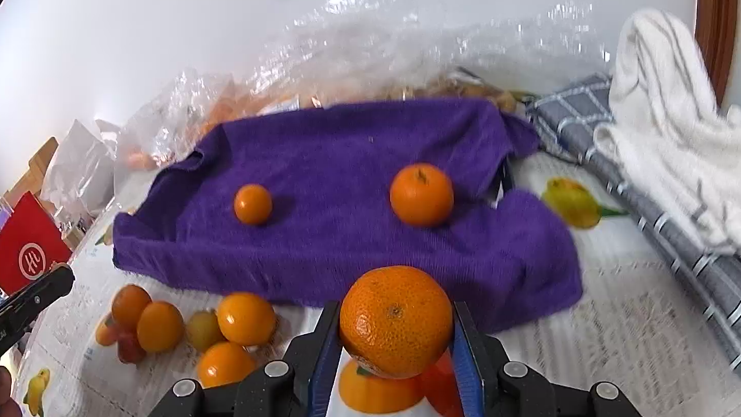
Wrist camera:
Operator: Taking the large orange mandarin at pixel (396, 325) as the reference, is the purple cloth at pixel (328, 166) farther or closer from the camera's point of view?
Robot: farther
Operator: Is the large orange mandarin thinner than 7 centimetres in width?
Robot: yep
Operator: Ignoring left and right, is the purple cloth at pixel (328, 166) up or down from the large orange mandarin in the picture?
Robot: up
